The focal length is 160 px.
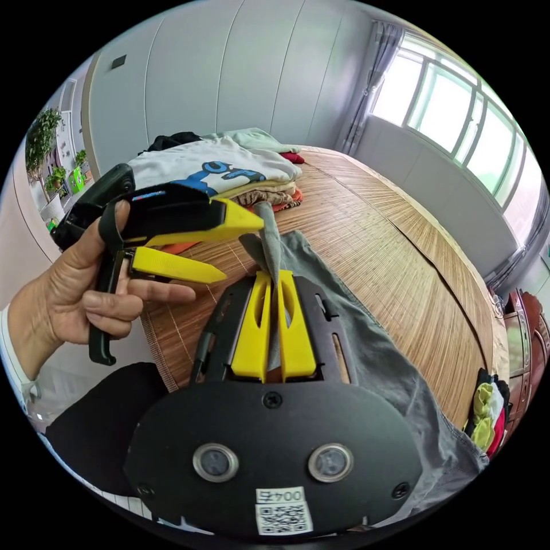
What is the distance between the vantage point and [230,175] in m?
0.282

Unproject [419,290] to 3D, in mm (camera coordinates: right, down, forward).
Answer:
(429, 29, 370)

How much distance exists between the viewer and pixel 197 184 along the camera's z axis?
254mm

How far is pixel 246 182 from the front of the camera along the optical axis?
0.941 feet

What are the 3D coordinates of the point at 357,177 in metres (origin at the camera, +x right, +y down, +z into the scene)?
(0.505, -0.642, 0.806)

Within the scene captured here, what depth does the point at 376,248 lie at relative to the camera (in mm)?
422

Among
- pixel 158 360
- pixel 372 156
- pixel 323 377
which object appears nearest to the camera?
pixel 323 377

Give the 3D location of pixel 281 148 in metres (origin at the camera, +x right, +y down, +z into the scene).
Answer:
(0.023, -0.638, 0.622)

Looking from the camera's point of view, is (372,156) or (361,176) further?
(372,156)

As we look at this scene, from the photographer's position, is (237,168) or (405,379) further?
(237,168)

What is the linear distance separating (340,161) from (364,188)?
456 mm

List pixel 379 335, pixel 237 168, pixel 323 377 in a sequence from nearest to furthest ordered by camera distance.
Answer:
pixel 323 377, pixel 379 335, pixel 237 168

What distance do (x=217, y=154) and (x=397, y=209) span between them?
2.876ft

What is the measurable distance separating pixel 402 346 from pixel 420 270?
0.332 metres

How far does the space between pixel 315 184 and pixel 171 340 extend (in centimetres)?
68.6

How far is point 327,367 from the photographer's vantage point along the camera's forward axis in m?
0.060

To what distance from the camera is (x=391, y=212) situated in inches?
24.11

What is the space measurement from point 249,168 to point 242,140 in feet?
1.596

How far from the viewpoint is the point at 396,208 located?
2.236ft

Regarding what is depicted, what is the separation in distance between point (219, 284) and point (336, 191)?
608mm

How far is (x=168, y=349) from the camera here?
0.194 m

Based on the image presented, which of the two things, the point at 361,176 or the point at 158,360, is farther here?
the point at 361,176

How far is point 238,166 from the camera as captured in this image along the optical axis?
12.09 inches
